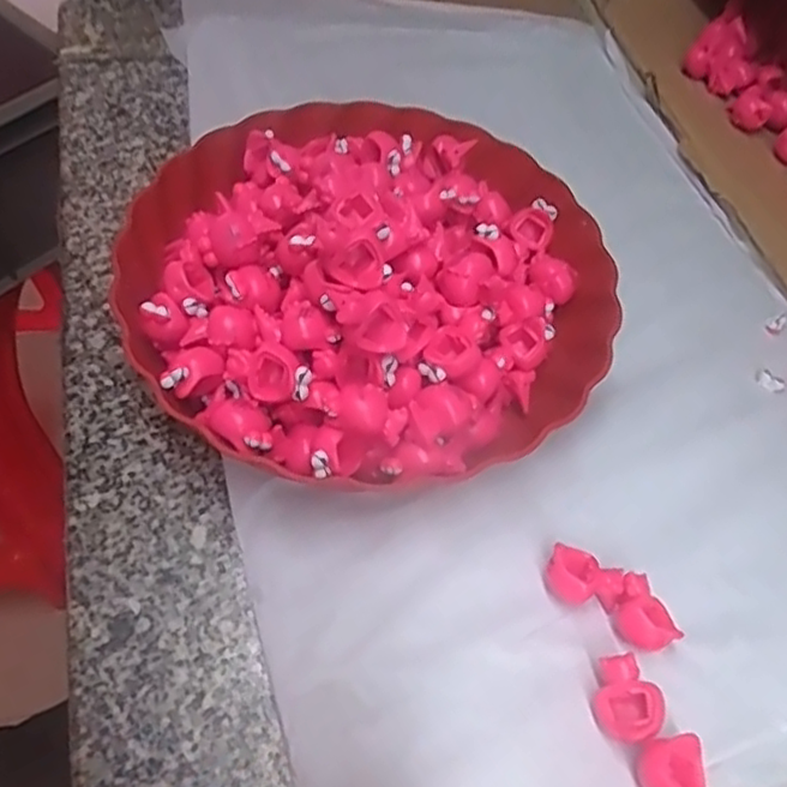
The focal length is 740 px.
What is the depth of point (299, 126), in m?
0.332
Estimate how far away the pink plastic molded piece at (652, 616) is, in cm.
31.7
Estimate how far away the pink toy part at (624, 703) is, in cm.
29.6
